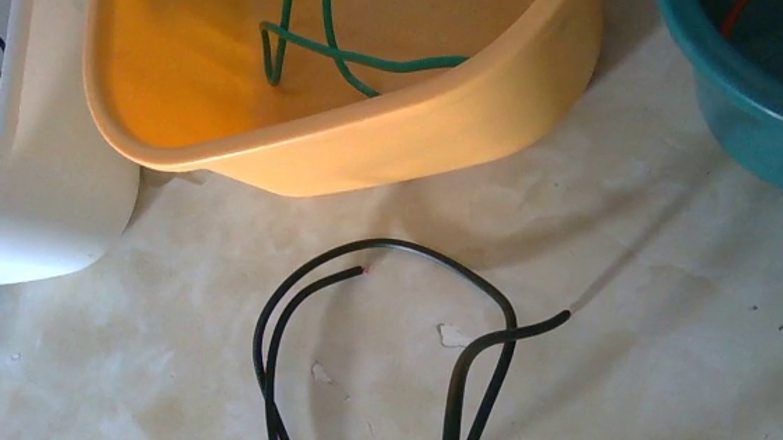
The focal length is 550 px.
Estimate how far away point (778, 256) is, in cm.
14.7
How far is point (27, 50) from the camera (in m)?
0.191
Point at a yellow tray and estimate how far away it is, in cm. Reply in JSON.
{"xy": [182, 97], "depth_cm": 19.5}
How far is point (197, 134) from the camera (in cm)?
19.3
